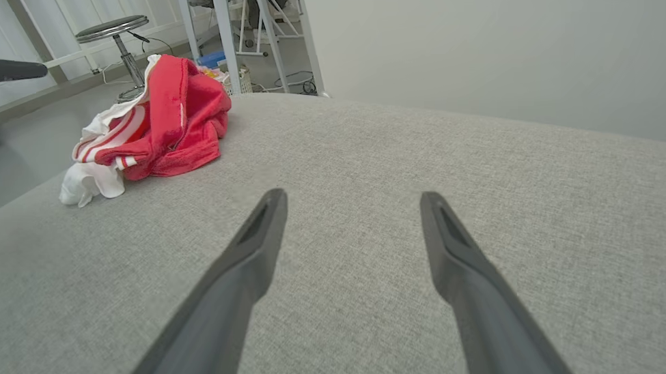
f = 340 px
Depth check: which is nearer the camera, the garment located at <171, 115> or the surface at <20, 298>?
The nearer one is the surface at <20, 298>.
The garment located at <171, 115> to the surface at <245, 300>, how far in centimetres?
About 32.1 centimeters, straight-line.
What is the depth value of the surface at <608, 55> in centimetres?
40.7 centimeters from the camera.
